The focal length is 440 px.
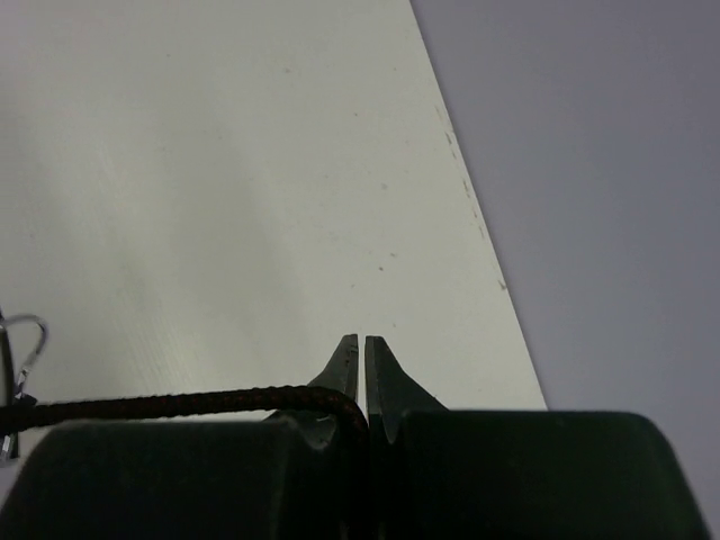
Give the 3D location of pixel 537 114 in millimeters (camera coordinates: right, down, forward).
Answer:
(218, -202, 558)

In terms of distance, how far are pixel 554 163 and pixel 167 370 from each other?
506 millimetres

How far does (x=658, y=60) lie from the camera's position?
439 mm

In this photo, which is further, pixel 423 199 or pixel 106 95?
pixel 423 199

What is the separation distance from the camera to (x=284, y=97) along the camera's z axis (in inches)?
20.53

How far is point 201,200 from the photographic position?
45.1 cm

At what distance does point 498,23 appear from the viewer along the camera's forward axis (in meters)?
0.56

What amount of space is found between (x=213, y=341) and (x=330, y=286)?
145mm

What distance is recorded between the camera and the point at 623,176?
0.50m

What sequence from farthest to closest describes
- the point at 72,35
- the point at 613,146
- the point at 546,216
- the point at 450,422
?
the point at 546,216 → the point at 613,146 → the point at 72,35 → the point at 450,422

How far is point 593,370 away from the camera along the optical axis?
59.7cm

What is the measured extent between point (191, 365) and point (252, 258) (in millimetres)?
124

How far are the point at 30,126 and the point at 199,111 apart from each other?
5.87 inches

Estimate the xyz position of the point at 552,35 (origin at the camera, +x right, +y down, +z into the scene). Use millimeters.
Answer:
(221, -280, 515)

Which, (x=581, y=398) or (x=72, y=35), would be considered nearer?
(x=72, y=35)

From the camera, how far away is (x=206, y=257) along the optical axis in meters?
0.45

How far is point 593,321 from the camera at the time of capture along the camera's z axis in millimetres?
577
